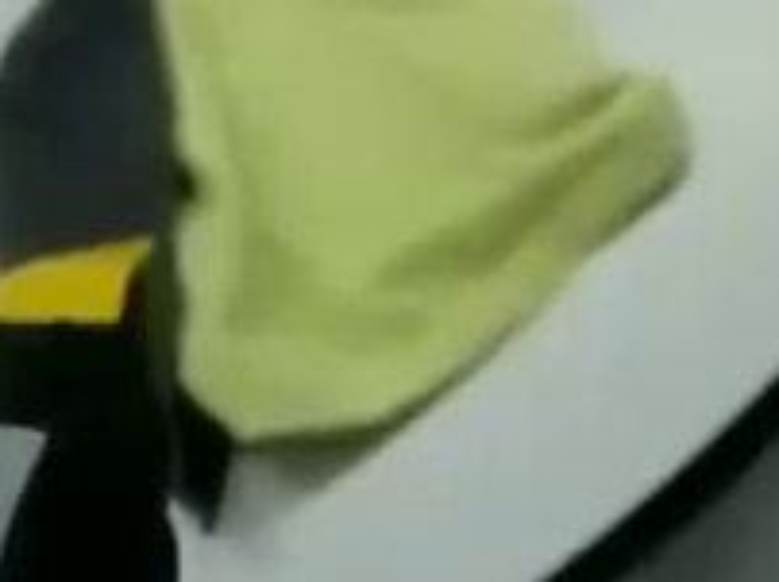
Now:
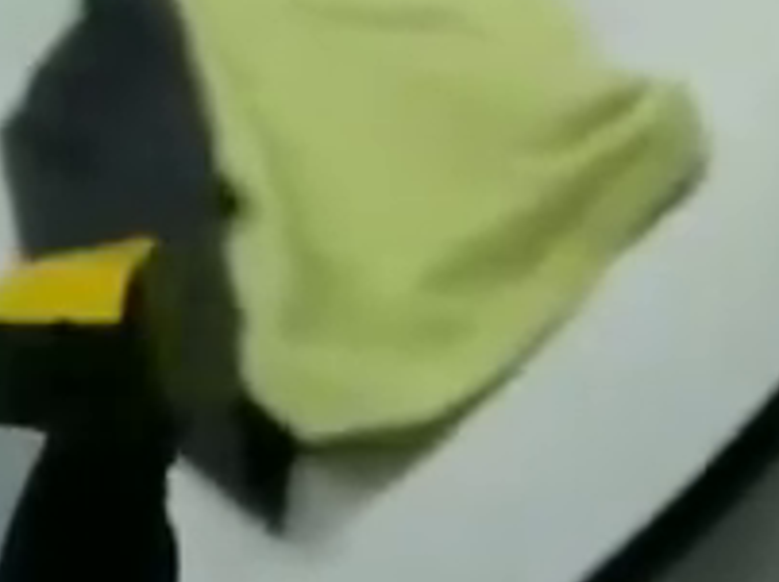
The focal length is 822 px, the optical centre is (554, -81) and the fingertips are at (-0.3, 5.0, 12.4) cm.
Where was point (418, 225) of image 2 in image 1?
[384, 215]
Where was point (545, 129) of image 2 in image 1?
[525, 119]
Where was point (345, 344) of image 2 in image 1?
[292, 339]
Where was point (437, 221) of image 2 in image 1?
[405, 212]
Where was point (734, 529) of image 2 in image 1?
[717, 526]
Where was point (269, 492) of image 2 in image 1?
[205, 488]
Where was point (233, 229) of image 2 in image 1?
[186, 213]
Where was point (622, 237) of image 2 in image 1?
[595, 234]
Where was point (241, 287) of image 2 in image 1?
[187, 274]
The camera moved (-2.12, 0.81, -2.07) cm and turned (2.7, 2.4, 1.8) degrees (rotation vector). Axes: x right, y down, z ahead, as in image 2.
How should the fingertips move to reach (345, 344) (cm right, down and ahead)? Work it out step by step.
Match in image 1: (292, 339)
Lens distortion: too large to triangulate
Depth ≈ 26.7 cm
Right of the camera ≈ -7.7 cm
Down from the camera ≈ 15.7 cm
Offset = (right, down, depth) − fingertips = (-7.7, 15.7, 26.7) − (-0.3, 5.0, 12.4) = (-7.4, 10.7, 14.3) cm
Between the fingers? no
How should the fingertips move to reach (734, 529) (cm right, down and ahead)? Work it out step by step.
Match in image 1: (717, 526)
Lens distortion: too large to triangulate
Depth ≈ 23.2 cm
Right of the camera ≈ 6.6 cm
Down from the camera ≈ 22.2 cm
Offset = (right, down, depth) − fingertips = (6.6, 22.2, 23.2) − (-0.3, 5.0, 12.4) = (6.9, 17.2, 10.8) cm
Between the fingers? no
